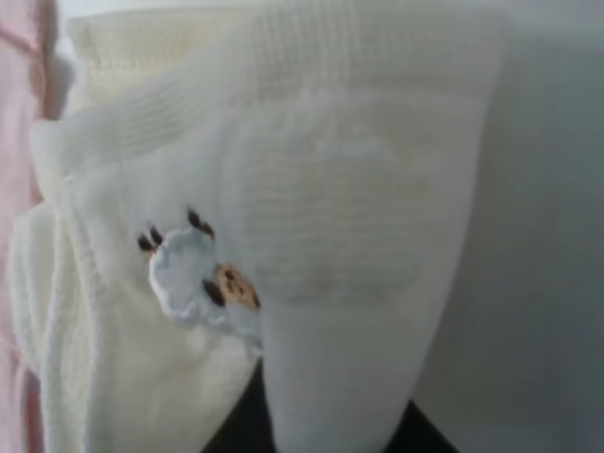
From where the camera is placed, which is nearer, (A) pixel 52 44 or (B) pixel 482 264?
(B) pixel 482 264

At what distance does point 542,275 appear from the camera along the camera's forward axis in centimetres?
12.3

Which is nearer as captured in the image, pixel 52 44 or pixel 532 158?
pixel 532 158

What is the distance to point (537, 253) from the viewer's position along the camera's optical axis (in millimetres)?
123

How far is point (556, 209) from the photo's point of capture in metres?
0.118

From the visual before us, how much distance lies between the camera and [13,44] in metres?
0.186

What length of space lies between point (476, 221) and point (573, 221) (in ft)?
0.062

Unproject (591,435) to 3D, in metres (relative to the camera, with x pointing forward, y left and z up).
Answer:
(0.128, -0.063, -0.046)

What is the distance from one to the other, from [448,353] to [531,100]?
62mm

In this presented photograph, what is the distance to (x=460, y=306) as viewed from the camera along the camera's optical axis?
136mm

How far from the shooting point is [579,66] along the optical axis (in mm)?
111

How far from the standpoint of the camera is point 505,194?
12.2 centimetres

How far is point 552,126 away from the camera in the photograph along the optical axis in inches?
4.55

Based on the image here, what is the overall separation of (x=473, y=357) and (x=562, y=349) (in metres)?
0.020

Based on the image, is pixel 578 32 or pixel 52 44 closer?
pixel 578 32

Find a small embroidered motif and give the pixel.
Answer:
(199,280)

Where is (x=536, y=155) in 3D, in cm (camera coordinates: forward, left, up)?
(11.8, -4.7, 1.4)
